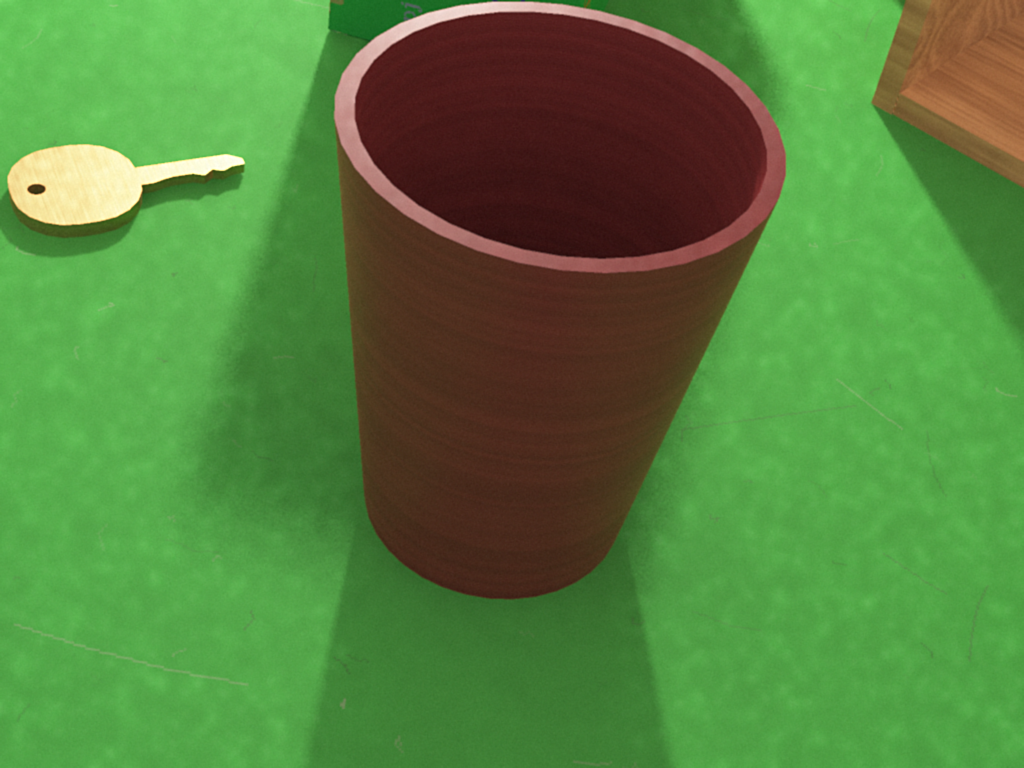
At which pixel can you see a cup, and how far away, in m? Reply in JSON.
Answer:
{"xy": [513, 342], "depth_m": 0.239}

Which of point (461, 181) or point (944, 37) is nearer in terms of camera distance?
point (461, 181)

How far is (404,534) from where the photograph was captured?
289 mm

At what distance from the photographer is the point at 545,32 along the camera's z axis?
0.908ft

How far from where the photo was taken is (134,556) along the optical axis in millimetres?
290

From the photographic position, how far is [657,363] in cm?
25.0

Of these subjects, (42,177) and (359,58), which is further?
(42,177)

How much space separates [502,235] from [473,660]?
7.7 cm

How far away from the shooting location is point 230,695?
0.892 ft

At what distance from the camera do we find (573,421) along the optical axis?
25.4cm

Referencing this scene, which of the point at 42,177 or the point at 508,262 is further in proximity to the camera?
the point at 42,177

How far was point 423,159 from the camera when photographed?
0.282 m

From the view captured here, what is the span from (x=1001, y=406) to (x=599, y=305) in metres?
0.150

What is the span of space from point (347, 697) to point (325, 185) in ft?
0.459

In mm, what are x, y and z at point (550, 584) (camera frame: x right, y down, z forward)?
(7, 36, 294)

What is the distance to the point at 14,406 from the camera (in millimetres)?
312

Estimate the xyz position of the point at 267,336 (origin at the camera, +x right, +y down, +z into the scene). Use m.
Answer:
(-0.050, -0.010, 0.335)
